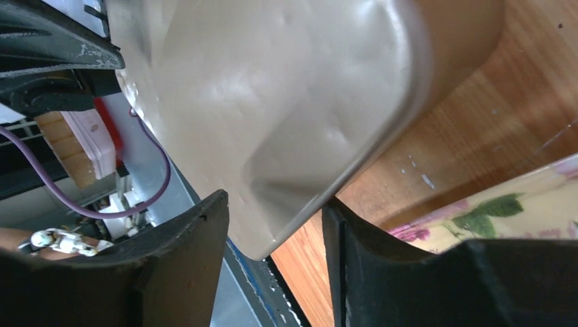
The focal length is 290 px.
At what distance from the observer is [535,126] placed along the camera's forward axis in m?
0.104

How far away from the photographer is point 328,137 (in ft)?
0.309

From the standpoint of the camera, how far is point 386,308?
60mm

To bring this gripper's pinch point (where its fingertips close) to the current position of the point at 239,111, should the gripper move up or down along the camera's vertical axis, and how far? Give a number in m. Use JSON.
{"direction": "up", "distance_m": 0.040}

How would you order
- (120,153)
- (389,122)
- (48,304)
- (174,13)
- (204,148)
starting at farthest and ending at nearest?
(120,153), (204,148), (174,13), (389,122), (48,304)

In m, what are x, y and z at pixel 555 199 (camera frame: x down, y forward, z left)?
(0.014, 0.105, -0.097)

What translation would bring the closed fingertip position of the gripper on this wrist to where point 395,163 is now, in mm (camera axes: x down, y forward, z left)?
(-17, 5, -64)

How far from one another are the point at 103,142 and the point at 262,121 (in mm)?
705

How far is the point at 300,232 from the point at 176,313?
17.5cm

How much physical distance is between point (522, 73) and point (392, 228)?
99 millimetres

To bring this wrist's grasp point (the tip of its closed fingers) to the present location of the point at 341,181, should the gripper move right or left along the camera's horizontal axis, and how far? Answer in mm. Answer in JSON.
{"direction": "right", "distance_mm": 25}

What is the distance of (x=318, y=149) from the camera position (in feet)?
0.329

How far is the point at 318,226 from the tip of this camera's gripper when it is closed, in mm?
92

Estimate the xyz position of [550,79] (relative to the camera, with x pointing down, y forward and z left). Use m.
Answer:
(-0.028, 0.097, -0.088)

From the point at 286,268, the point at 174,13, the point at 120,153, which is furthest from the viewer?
the point at 120,153

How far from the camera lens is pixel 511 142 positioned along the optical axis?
0.112 metres

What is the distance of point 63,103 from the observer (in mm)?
327

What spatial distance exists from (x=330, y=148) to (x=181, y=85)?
0.102m

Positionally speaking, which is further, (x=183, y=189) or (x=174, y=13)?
(x=183, y=189)

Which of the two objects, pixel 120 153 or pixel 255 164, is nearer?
pixel 255 164

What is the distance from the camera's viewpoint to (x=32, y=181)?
336.4 cm

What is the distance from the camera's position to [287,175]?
0.120 meters

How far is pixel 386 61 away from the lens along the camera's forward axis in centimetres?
6.9

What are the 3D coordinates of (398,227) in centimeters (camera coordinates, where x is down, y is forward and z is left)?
(3.6, 16.0, -6.2)

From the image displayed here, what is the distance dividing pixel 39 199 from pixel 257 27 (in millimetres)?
4672

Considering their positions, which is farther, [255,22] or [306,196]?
[306,196]
